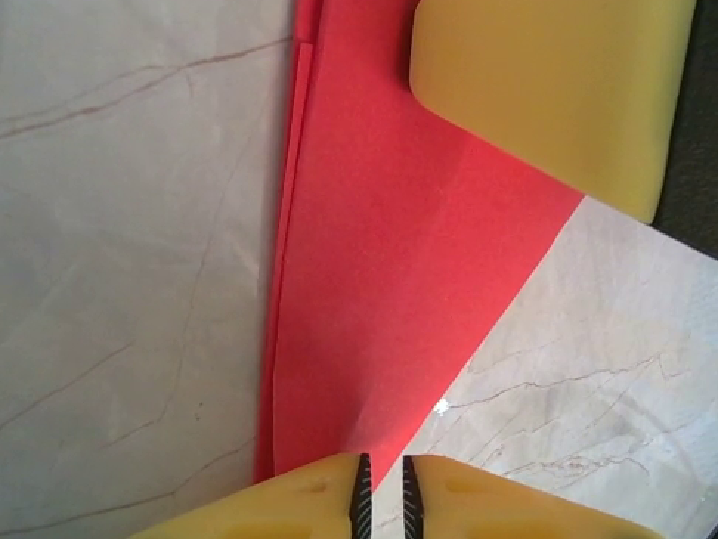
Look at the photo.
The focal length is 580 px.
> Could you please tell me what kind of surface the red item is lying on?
A pale, marble-like surface
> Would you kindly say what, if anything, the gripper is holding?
The gripper does not appear to be holding anything.
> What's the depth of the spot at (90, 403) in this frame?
2.7 inches.
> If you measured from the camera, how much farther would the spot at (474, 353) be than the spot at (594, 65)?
2.3 inches.
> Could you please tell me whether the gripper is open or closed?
Slightly open
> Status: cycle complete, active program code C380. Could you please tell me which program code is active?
The active program code is C380.
